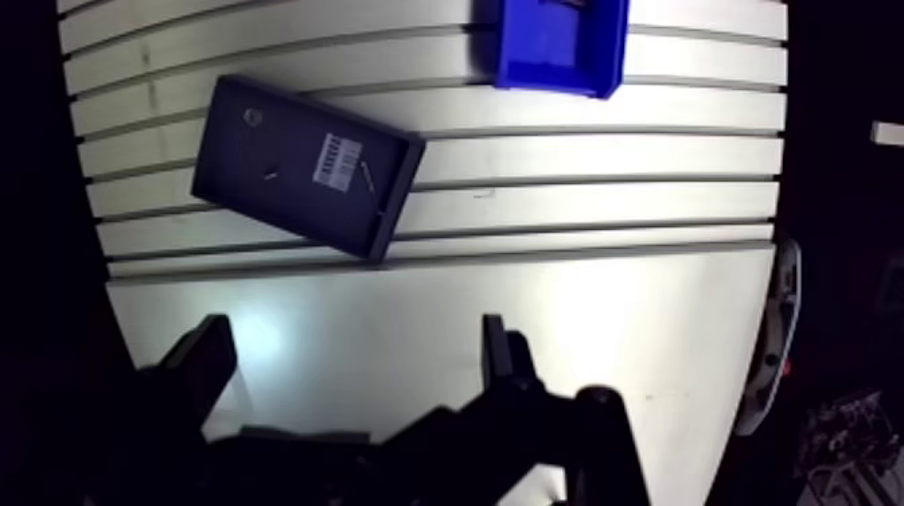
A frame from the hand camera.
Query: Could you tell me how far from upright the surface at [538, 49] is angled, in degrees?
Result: Around 89°
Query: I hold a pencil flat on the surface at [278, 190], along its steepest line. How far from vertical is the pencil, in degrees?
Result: Around 88°
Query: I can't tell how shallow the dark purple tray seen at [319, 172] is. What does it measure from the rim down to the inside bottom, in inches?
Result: Around 0.9 in
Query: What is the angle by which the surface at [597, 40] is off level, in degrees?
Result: Around 80°
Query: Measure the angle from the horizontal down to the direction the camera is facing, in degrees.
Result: Around 70°
